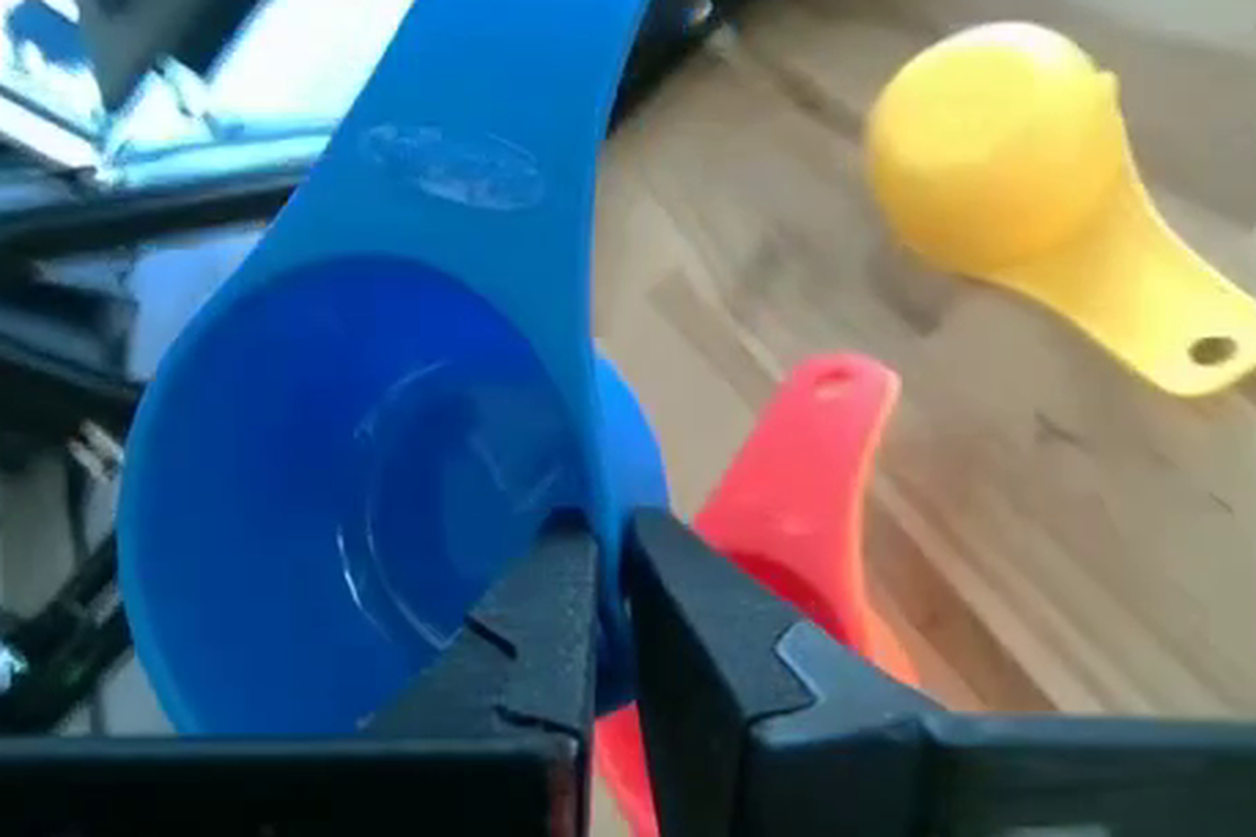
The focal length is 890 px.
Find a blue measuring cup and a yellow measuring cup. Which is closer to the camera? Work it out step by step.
Blue measuring cup: at (382, 410), depth ≈ 14.0 cm
Yellow measuring cup: at (1010, 190), depth ≈ 25.6 cm
Compare the depths: 14.0 < 25.6
Answer: blue measuring cup
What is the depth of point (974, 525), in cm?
25.9
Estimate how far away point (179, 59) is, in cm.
68.1
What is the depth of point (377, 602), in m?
0.139
